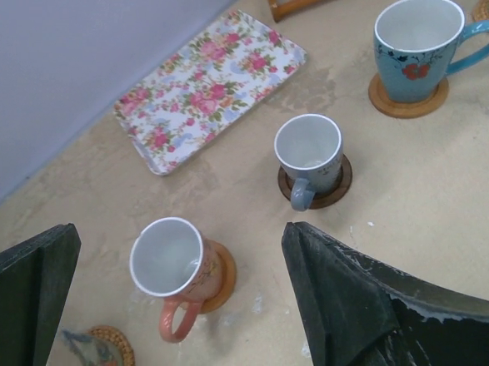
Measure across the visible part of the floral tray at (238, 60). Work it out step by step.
Actual size ≈ 29.9 cm
Edges: (134, 144), (274, 31)
Size in the image = √((274 - 134)² + (144 - 31)²) = 180 px
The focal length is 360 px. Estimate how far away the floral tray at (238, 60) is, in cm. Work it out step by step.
Depth = focal length · actual size / size in the image = 360 · 29.9 / 180 = 59.8 cm
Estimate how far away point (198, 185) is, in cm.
51.7
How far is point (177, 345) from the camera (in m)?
0.420
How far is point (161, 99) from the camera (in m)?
0.631
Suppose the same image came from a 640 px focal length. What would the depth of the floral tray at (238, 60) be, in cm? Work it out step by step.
Depth = focal length · actual size / size in the image = 640 · 29.9 / 180 = 106.3 cm
